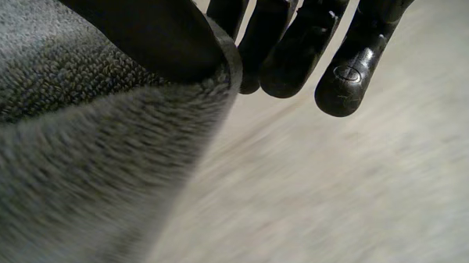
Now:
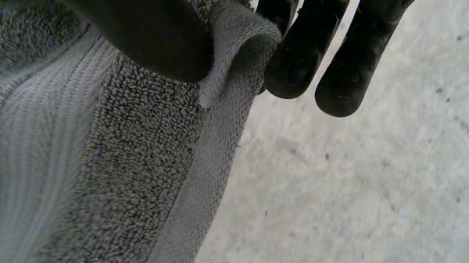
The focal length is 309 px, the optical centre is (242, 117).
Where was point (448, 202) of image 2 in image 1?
out of view
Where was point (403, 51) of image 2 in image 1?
[447, 238]
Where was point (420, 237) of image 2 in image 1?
out of view
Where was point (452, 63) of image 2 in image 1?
out of view
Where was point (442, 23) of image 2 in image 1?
out of view
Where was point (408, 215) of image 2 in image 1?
out of view
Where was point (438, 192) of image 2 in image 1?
out of view
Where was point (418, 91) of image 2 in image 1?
out of view
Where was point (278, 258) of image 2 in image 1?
out of view
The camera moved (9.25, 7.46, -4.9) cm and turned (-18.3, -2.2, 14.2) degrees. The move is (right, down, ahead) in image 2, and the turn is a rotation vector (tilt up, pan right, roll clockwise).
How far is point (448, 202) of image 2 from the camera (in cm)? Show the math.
Same point in image 1: out of view, so can't triangulate
Depth ≈ 54.0 cm
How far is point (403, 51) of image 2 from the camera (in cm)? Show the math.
Same point in image 1: (447, 238)
Lens distortion: small
Without the rotation = (447, 238) rotated by (18.3, 2.2, -14.2) degrees = (466, 83)
Shift in x = 466 − 403 = 63 px
Pixels from centre = 466 − 242 = 224 px
Depth = (focal length × move right − pixels from centre × move ahead) / shift = (309 × 9.25 − 224 × (-4.9)) / 63 = (2858.25 − (-1097.6)) / 63 = 3955.85 / 63 = 62.8 cm
